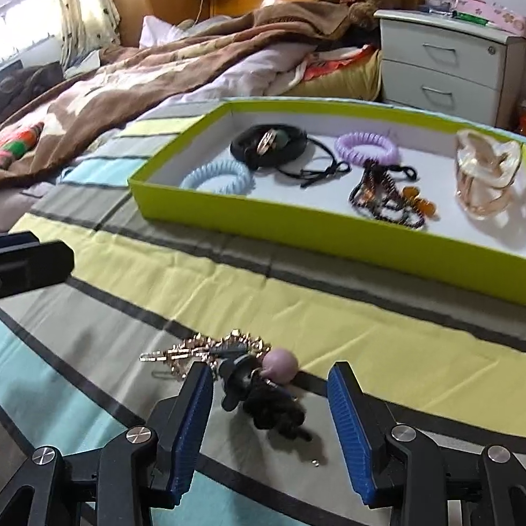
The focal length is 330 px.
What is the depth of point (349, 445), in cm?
8.4
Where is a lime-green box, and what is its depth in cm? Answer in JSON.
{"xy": [510, 275], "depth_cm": 12.9}
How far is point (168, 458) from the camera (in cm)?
6.9
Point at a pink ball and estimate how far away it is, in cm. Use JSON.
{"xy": [280, 365], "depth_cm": 13.1}
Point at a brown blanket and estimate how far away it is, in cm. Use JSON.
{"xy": [93, 104], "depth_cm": 65.7}
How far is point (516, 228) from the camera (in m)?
0.172
